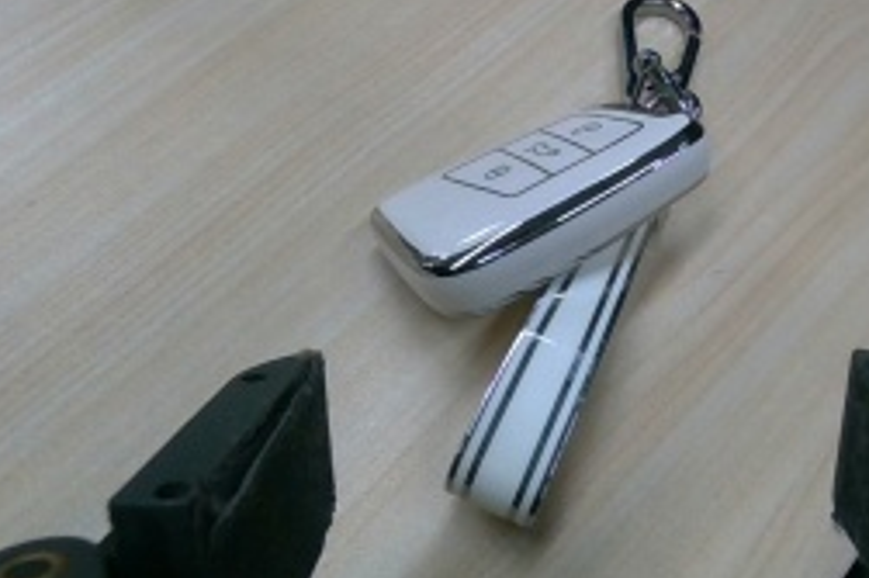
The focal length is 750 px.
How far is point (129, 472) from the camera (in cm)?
14.4
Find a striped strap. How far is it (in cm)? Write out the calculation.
Location: (503, 468)
Edge pixels: (487, 506), (590, 257)
Size in the image = √((590 - 487)² + (506 - 257)²) = 269 px
Real size ≈ 5.3 cm
Depth = focal length · real size / size in the image = 750 · 5.3 / 269 = 14.8 cm
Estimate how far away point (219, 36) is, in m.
0.19
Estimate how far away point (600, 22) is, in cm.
20.0
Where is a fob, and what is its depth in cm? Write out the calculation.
Location: (503, 219)
Edge pixels: (402, 272), (696, 125)
Size in the image = √((696 - 402)² + (272 - 125)²) = 329 px
Real size ≈ 6.5 cm
Depth = focal length · real size / size in the image = 750 · 6.5 / 329 = 14.8 cm
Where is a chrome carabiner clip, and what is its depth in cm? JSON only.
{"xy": [663, 91], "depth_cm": 17.8}
